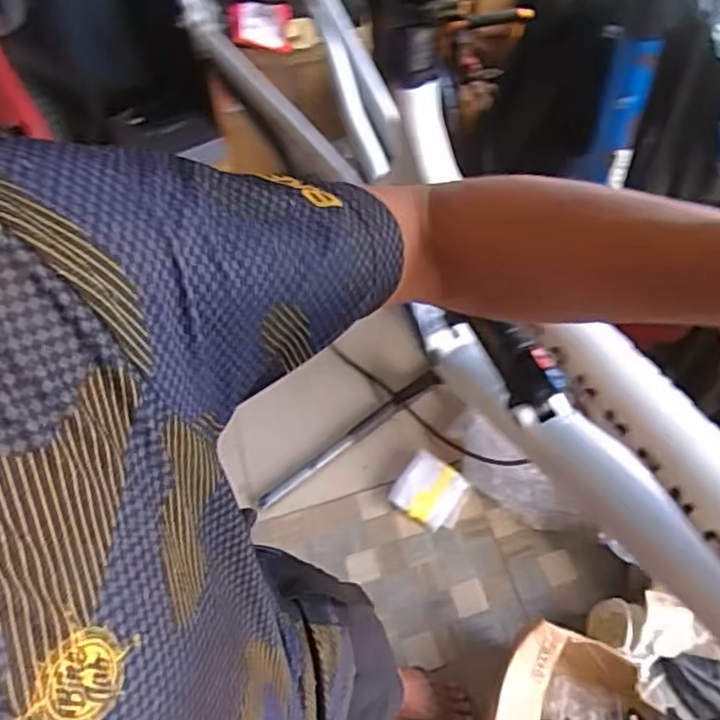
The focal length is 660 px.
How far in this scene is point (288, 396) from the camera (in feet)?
5.46

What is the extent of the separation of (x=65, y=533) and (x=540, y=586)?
1384 millimetres

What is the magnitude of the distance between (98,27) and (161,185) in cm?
170.5

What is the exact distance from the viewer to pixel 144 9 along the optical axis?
1.59 meters

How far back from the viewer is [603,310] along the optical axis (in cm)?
32.0

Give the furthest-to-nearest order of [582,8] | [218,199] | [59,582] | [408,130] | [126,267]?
[582,8]
[408,130]
[218,199]
[126,267]
[59,582]

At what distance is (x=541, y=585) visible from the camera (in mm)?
1443

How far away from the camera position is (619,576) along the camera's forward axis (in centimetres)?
139.6

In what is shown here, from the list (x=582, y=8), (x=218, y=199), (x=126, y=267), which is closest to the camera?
(x=126, y=267)

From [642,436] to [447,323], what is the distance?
312 millimetres

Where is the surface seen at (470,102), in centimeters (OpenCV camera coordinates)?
(29.8, -69.5, 172.2)

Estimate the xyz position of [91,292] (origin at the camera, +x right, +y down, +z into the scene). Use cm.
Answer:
(-8.9, -2.3, 22.5)

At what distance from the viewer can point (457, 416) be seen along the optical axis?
1560mm

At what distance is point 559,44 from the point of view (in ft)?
5.18

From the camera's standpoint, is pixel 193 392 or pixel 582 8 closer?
pixel 193 392

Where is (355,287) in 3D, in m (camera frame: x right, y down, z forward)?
(-0.002, -0.036, 0.318)

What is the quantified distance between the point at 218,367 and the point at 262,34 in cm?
158.7

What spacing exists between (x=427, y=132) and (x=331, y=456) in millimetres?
1102

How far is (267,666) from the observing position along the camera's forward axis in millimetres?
375

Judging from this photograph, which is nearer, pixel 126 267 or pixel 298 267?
pixel 126 267

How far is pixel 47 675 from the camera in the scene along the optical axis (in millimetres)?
211

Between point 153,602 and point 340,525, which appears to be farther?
point 340,525

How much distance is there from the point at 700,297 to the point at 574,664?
1164 mm
